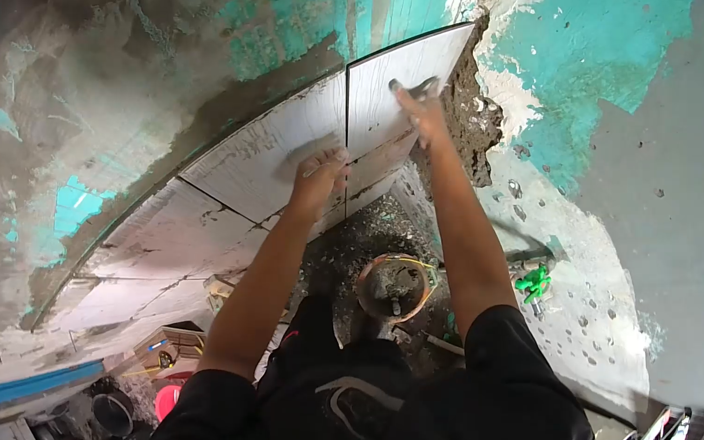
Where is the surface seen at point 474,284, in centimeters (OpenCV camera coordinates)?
(15.8, 8.2, 34.0)

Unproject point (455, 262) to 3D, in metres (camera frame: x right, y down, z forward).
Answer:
(0.138, 0.057, 0.365)

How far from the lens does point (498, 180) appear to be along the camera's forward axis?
23.07 inches

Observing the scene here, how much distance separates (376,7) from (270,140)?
0.228 m

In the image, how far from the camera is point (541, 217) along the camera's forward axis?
0.510 meters

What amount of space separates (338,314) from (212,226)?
3.037ft

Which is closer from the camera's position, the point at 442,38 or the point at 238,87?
the point at 238,87

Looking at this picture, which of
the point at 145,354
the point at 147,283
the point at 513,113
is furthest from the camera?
the point at 145,354

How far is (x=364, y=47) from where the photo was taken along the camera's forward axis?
0.330 m

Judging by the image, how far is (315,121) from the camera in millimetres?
412

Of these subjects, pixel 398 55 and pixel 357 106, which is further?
pixel 357 106

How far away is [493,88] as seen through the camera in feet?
1.404

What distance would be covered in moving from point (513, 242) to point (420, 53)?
52.7 cm

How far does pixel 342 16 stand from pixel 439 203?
0.919 ft

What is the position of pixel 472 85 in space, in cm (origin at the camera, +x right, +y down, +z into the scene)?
(23.7, -26.4, 48.4)

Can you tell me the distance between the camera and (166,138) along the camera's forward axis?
0.255 m

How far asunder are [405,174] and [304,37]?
0.903 metres

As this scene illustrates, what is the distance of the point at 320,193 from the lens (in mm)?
376

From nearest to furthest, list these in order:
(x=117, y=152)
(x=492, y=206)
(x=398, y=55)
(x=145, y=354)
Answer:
1. (x=117, y=152)
2. (x=398, y=55)
3. (x=492, y=206)
4. (x=145, y=354)

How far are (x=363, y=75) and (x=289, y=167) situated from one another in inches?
8.40

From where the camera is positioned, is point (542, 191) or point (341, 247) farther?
point (341, 247)

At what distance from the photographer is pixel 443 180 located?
1.303ft

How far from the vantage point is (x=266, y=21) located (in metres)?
0.208
